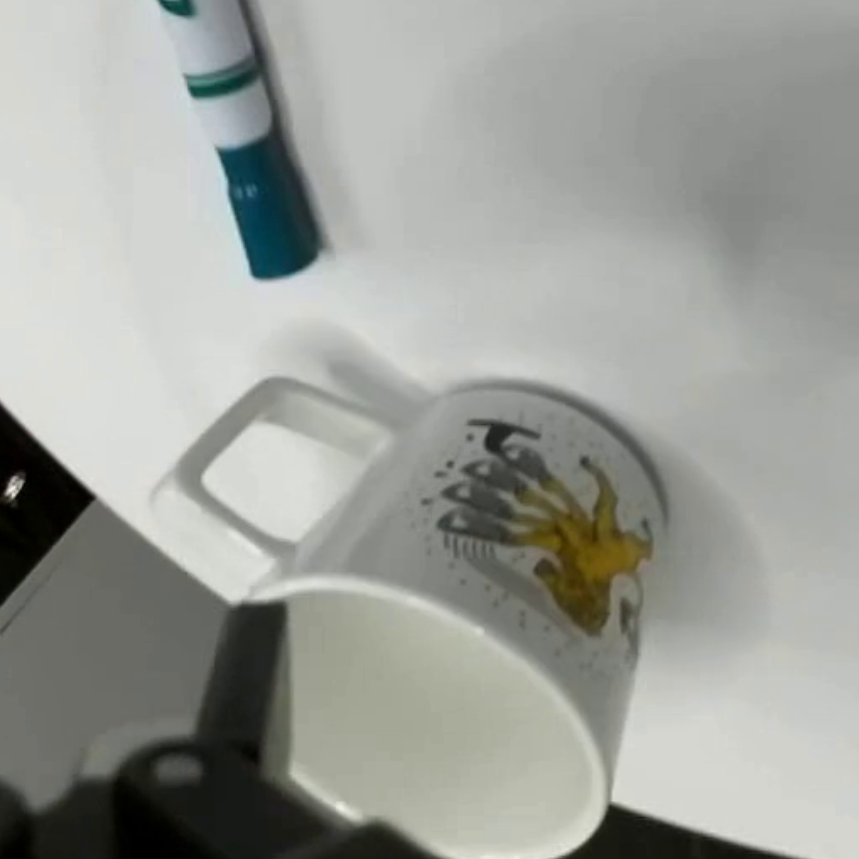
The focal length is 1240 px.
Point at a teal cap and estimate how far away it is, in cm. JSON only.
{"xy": [267, 194], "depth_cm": 30.4}
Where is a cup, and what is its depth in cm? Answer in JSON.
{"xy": [454, 586], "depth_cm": 26.5}
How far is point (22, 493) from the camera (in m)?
1.480
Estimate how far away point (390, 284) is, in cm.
31.8
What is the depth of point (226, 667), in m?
0.137
